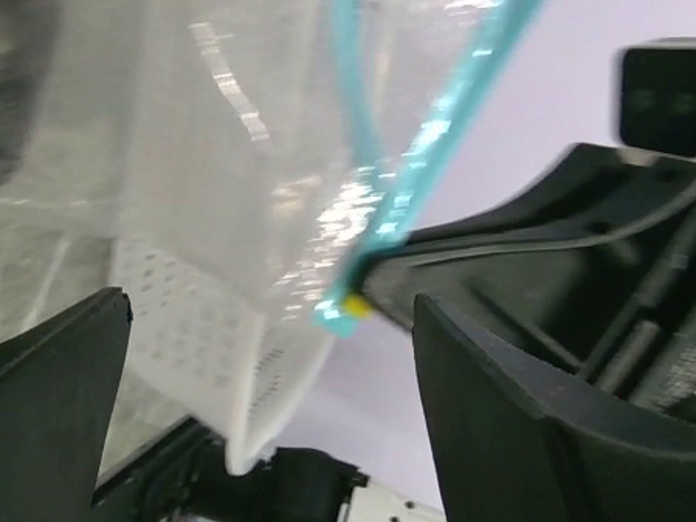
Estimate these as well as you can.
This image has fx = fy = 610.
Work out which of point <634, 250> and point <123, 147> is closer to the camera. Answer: point <634, 250>
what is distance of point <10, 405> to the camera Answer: 86 millimetres
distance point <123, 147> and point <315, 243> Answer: 198 millimetres
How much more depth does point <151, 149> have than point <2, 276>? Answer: 64 millimetres
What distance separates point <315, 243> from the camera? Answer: 171 millimetres
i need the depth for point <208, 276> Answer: 294 millimetres
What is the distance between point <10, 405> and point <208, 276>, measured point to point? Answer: 209 millimetres
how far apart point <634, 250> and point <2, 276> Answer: 247 millimetres
